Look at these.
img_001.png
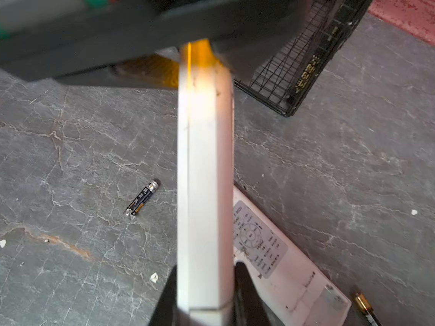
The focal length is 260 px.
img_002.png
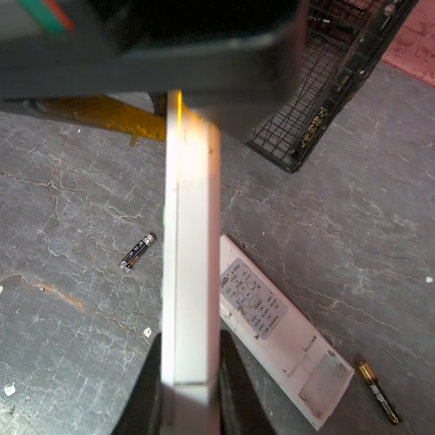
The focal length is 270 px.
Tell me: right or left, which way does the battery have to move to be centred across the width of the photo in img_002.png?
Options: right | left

right

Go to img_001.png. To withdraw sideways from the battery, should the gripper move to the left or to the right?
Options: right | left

right

